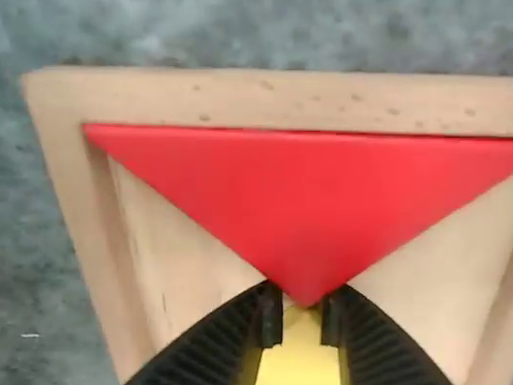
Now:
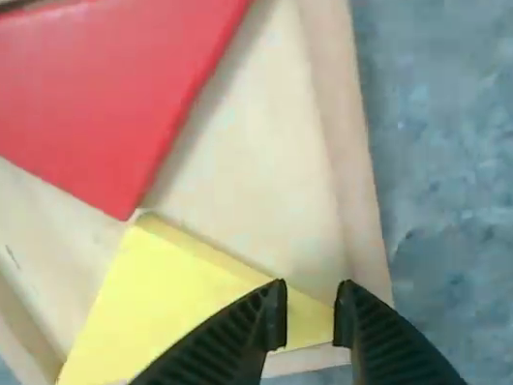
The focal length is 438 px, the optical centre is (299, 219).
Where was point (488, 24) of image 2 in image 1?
out of view
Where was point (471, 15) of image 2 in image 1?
out of view
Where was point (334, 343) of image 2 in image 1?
on the gripper
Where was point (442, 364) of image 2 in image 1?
on the gripper
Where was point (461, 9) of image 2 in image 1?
out of view
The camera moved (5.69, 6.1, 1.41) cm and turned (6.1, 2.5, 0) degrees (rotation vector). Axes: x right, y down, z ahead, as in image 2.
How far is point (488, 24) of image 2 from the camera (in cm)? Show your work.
Same point in image 1: out of view, so can't triangulate
Depth by eye ~ 11.2 cm
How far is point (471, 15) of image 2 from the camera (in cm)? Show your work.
Same point in image 1: out of view, so can't triangulate
Depth by eye ~ 11.1 cm
